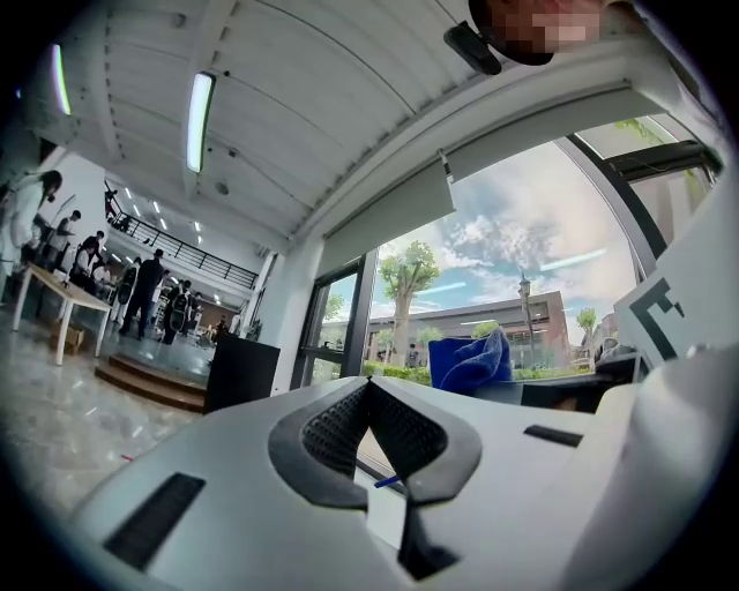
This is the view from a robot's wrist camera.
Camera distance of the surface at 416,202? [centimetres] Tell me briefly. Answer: From where the picture was taken, the surface at 416,202 is about 121.8 cm away.
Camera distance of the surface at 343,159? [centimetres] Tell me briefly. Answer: From where the picture was taken, the surface at 343,159 is about 163.0 cm away.
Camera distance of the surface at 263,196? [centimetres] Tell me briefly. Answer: From where the picture was taken, the surface at 263,196 is about 215.9 cm away.
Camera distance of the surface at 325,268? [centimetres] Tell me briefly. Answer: From where the picture was taken, the surface at 325,268 is about 206.0 cm away.
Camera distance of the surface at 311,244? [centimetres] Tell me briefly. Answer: From where the picture was taken, the surface at 311,244 is about 232.1 cm away.
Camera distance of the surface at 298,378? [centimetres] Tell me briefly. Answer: From where the picture was taken, the surface at 298,378 is about 177.1 cm away.
